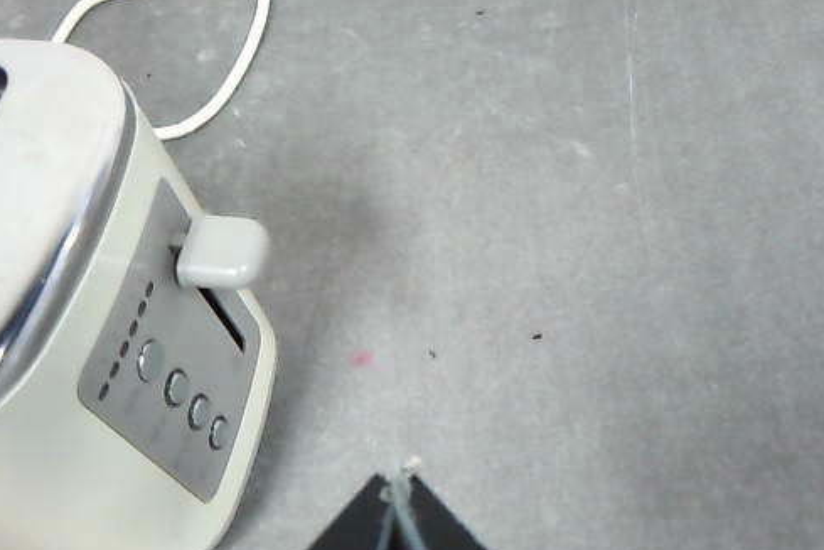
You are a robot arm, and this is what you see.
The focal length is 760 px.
Question: Teleop here, how wide is the lever @ (223, 252) so I can set the jaws? In cm, please.
Answer: 2.9

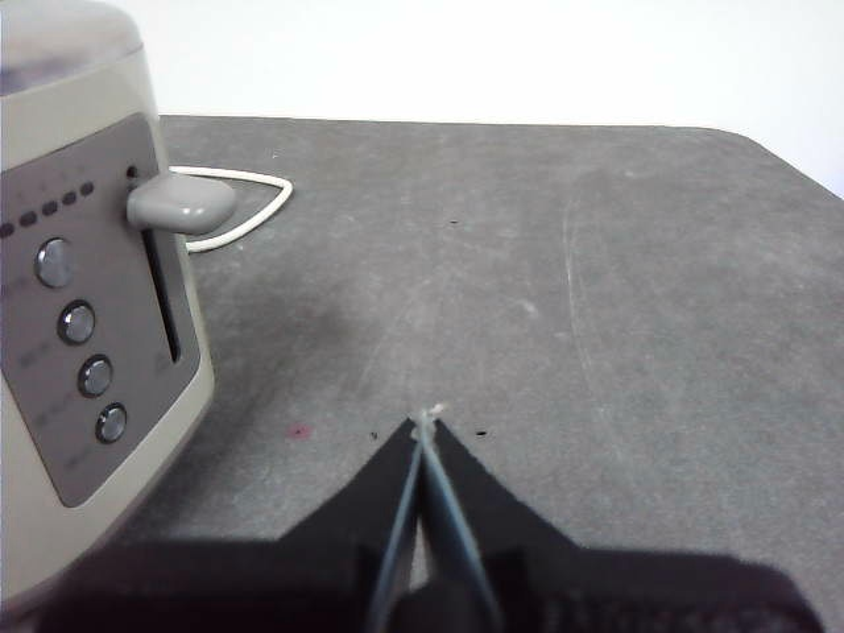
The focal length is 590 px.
Question: Teleop here, how wide is the button @ (77, 322) so I can set the jaws? In cm, please.
Answer: 1.1

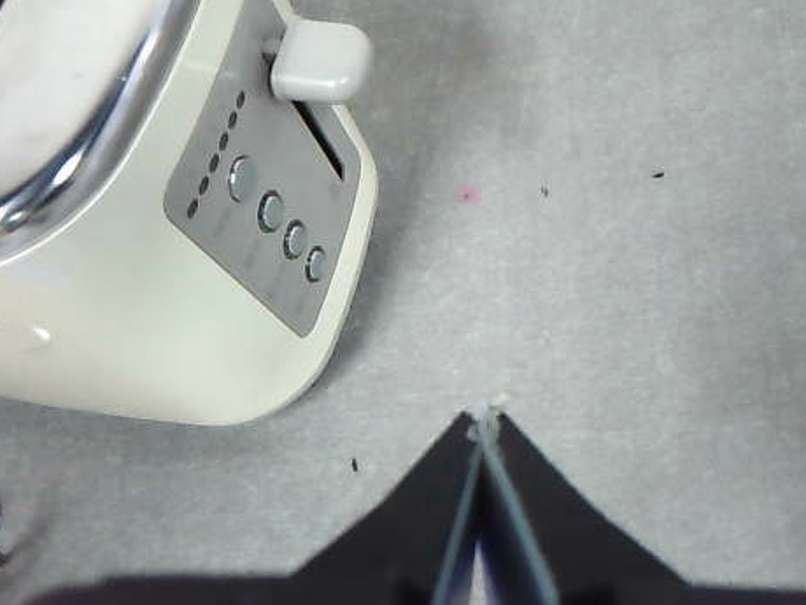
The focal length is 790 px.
Question: Teleop here, how wide is the grey lever button @ (321, 62) so I can set the jaws? In cm, please.
Answer: 2.9

